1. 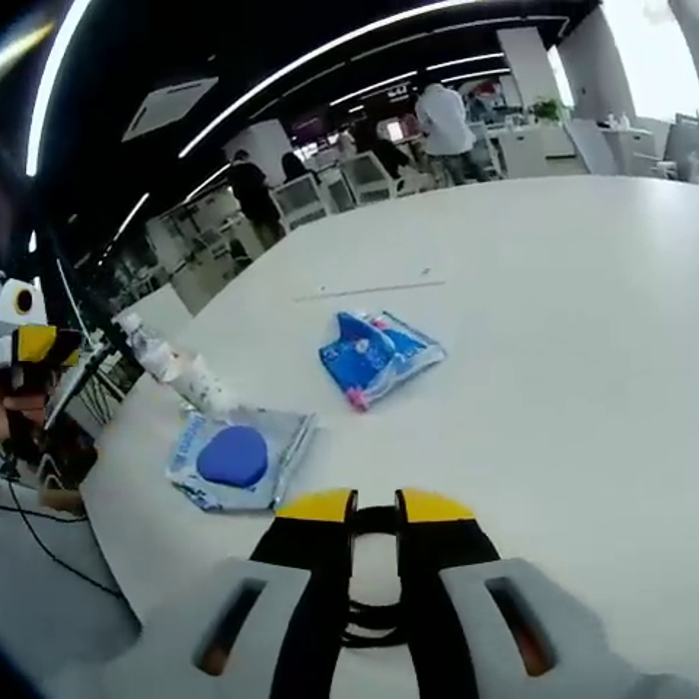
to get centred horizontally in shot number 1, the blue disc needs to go right.
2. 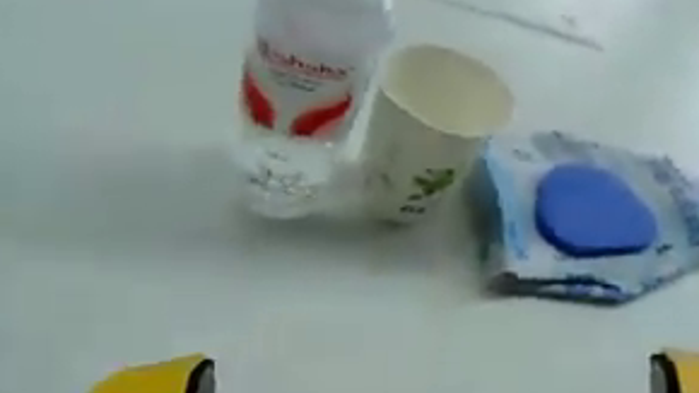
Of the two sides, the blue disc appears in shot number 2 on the right.
